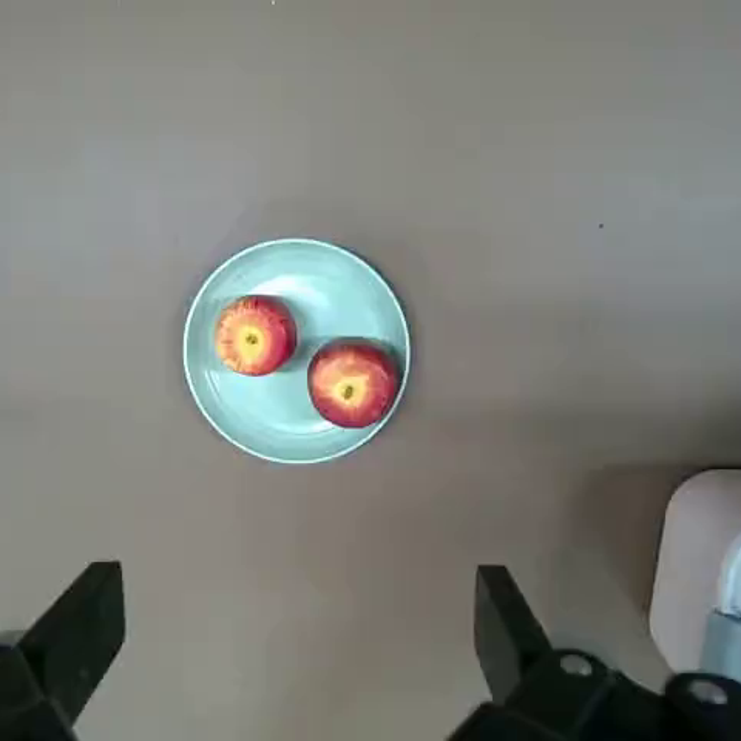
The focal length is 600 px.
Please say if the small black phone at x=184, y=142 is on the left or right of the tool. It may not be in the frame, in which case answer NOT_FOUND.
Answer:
NOT_FOUND
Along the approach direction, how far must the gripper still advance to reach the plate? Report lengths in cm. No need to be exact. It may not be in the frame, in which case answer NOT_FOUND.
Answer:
39 centimeters
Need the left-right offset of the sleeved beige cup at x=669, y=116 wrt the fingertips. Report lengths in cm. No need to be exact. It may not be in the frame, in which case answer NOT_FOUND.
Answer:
NOT_FOUND
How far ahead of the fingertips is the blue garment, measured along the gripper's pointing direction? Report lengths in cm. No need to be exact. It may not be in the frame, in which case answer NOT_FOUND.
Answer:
NOT_FOUND
